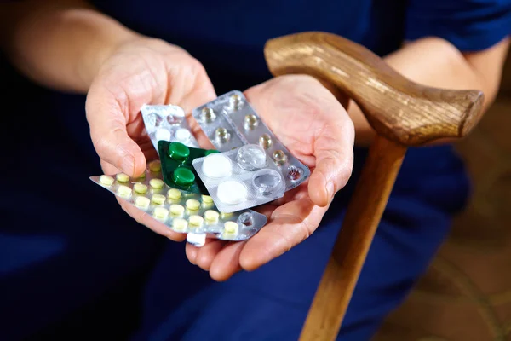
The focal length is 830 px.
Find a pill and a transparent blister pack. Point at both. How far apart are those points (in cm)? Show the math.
Pill: pixel (232, 192), depth ≈ 45.1 cm
Transparent blister pack: pixel (182, 207), depth ≈ 44.2 cm
Offset across the image ≈ 2.7 cm
Depth offset = 45.1 − 44.2 = 0.9 cm
Total distance = √(offset across the image² + depth offset²) = √(2.7² + 0.9²) = 2.8 cm
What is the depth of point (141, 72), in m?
0.494
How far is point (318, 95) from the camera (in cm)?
47.7
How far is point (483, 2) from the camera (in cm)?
55.9
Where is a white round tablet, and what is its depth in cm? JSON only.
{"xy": [217, 165], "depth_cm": 46.4}
